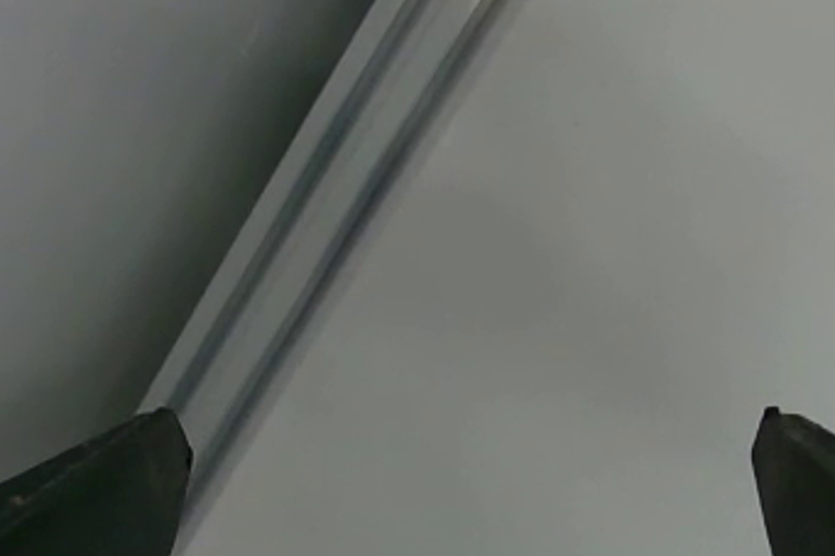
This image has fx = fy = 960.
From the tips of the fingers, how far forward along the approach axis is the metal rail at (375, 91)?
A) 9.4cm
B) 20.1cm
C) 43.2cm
B)
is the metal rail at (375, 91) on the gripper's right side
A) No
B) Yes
A)
